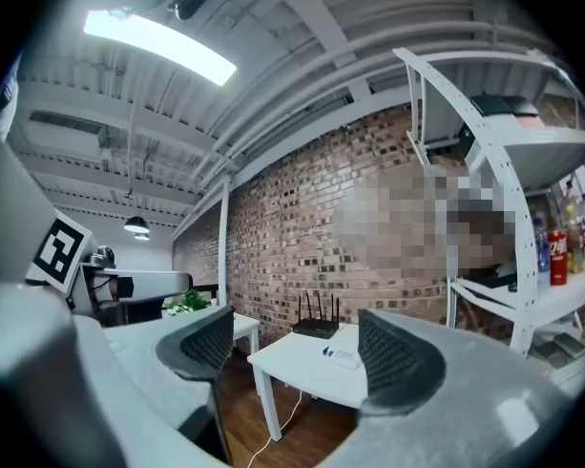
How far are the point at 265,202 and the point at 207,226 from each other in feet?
5.29

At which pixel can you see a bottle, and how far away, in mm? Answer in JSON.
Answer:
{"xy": [343, 355], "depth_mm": 462}

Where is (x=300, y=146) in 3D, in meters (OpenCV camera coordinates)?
(0.074, -0.883, 1.334)

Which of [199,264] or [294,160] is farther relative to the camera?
[199,264]

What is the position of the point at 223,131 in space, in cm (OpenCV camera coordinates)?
(-93.9, -140.1, 163.5)

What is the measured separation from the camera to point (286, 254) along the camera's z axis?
1.24m

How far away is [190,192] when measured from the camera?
9.457 ft

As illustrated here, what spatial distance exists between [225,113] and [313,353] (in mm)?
2319

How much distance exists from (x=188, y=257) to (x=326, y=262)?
3.48m

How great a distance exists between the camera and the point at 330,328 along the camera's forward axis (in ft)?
2.37

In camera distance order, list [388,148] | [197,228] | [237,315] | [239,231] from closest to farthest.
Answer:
[388,148]
[237,315]
[239,231]
[197,228]

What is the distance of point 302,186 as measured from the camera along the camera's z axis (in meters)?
1.25

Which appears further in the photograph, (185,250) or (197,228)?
(185,250)

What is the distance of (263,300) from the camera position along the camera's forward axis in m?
1.33

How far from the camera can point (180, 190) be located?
271.2 centimetres

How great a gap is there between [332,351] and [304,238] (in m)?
0.80

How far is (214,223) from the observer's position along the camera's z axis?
7.471 ft

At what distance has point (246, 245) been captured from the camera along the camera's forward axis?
1.62 meters
